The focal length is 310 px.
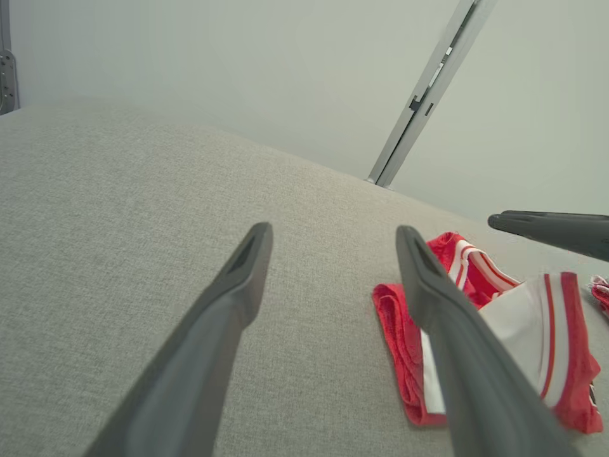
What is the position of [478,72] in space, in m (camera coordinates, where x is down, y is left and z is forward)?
(-0.398, -0.441, 0.734)

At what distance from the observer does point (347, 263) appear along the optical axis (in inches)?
12.79

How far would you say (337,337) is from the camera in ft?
0.835

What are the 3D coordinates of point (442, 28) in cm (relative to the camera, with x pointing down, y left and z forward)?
(-47.4, -32.5, 68.2)

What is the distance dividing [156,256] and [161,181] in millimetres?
109

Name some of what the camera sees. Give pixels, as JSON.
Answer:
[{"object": "garment", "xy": [527, 329]}]

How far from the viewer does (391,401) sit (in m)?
0.233

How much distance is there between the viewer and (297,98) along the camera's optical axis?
79.0cm

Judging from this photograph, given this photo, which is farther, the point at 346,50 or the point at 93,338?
the point at 346,50

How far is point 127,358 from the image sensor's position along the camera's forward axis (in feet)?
0.646

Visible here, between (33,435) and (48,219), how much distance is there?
6.20 inches

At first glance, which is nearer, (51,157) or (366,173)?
(51,157)

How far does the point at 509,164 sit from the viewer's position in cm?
86.8

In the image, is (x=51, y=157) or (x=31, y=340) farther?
(x=51, y=157)

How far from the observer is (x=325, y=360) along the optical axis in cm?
23.8

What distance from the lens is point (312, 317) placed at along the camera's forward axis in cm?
26.1

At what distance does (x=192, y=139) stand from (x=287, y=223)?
0.203 m

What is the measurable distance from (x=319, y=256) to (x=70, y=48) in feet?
2.813
